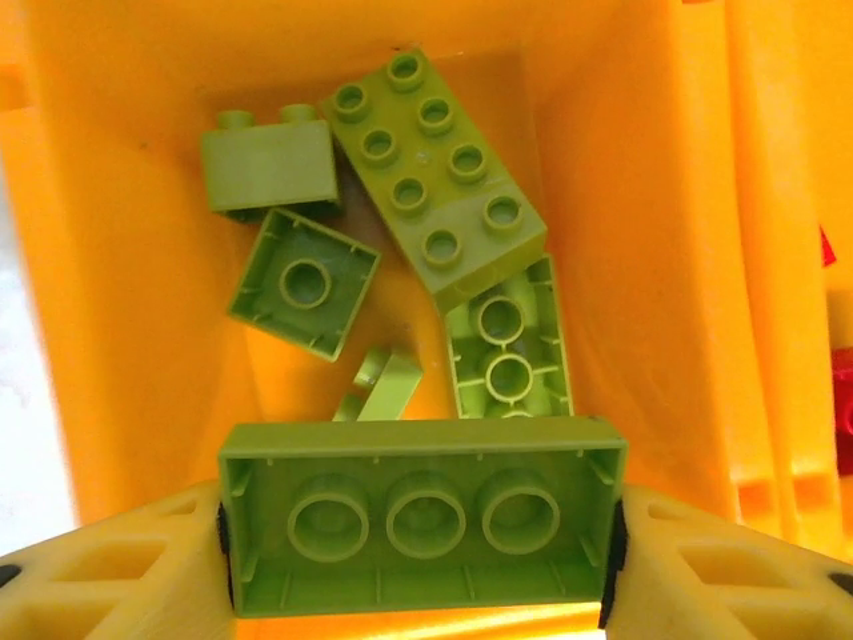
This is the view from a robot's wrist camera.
Tapping the stray lime brick seen at x=309, y=274 on its right side as the camera sees it: will that move the stray lime brick seen at x=309, y=274 away from the lime green brick seen at x=455, y=210?
yes
Suppose wrapping paper unrolled sideways across the frame reached the lime green brick seen at x=455, y=210 first and the stray lime brick seen at x=309, y=274 second. Which edge, right or left, did it start at?
right
